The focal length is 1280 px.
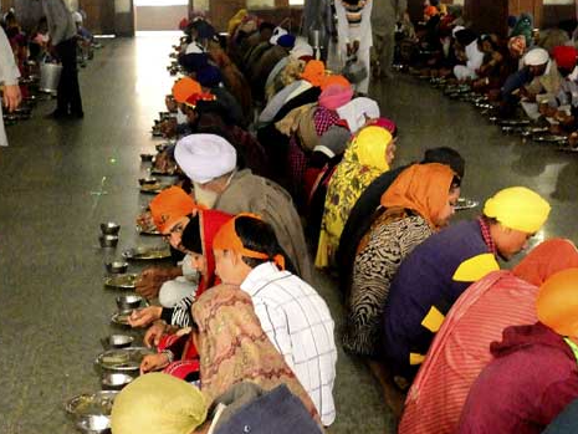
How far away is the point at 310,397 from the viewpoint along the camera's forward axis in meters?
3.48

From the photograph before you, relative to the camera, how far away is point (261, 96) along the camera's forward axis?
1192 cm

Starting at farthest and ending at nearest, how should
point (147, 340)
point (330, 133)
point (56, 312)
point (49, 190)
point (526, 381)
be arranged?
1. point (49, 190)
2. point (330, 133)
3. point (56, 312)
4. point (147, 340)
5. point (526, 381)

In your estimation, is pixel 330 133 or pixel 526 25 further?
pixel 526 25

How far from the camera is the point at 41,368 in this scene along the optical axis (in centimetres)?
465

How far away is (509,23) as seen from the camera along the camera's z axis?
1608 centimetres

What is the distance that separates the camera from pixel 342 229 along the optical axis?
226 inches

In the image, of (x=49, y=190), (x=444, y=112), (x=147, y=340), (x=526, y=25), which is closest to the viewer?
(x=147, y=340)

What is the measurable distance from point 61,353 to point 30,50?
11.1 meters

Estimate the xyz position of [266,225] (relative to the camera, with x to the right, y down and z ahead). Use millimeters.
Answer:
(-65, 25, 3691)

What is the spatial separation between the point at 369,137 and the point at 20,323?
1715 mm

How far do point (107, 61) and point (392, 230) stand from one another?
15021 millimetres

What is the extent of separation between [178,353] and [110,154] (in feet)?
18.6

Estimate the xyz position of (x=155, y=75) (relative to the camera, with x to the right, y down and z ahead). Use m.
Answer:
(-1.72, -1.84, 16.57)

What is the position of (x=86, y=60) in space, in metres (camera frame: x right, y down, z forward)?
(-3.05, -2.36, 19.19)

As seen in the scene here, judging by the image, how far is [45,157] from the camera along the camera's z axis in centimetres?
956

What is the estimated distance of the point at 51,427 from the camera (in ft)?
13.4

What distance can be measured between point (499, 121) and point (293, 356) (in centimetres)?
800

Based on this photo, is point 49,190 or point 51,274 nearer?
point 51,274

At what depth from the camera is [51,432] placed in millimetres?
4032

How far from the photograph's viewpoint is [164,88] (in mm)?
14728

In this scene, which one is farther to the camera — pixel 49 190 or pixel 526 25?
pixel 526 25

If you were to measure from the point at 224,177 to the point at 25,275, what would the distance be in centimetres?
137
